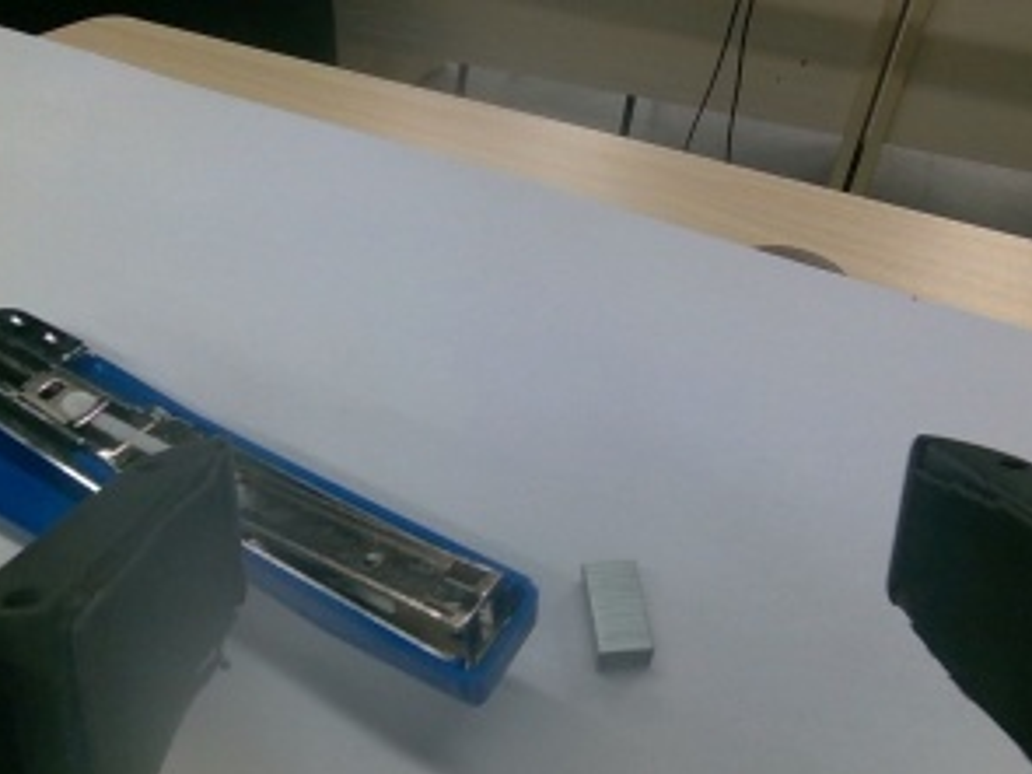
est. distance the staple strip seen at (613, 614) to the open stapler seen at (355, 558) = 2.5 inches.
required jaw opening for the staple strip = 0.6 inches.
distance camera to the staple strip = 6.9 inches.
